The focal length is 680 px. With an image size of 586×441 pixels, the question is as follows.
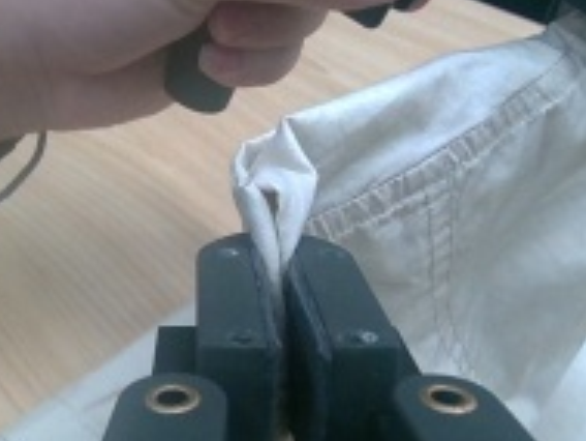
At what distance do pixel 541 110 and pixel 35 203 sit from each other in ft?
0.728

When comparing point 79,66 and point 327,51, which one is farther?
point 327,51

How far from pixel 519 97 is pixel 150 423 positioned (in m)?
0.115

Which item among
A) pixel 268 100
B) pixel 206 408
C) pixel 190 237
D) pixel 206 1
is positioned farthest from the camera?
pixel 268 100

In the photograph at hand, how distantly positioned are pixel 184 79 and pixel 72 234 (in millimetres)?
105

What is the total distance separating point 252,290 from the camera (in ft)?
0.292

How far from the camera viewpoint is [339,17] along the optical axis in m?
0.498

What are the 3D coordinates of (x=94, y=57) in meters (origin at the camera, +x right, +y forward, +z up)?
(-0.057, 0.190, 0.047)

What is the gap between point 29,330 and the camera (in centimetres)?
23.8

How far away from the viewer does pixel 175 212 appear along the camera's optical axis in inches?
11.88

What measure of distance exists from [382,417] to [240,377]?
0.054 ft

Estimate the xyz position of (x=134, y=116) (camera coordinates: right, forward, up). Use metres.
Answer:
(-0.053, 0.221, 0.034)

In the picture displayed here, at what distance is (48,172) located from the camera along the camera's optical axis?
31.5 cm

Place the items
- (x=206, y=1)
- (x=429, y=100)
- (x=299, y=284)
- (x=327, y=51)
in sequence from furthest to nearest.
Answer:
(x=327, y=51) → (x=206, y=1) → (x=429, y=100) → (x=299, y=284)

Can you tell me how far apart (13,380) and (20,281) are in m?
0.050

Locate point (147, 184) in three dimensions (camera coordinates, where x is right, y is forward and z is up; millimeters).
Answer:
(-70, 316, 17)

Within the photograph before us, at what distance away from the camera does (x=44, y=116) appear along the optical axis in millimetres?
207

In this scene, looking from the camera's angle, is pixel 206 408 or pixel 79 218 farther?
pixel 79 218

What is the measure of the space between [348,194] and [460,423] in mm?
76

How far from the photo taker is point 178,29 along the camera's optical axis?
0.186 metres

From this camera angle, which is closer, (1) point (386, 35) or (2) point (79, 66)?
(2) point (79, 66)

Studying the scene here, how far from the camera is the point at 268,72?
8.18 inches

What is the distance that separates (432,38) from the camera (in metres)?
0.482
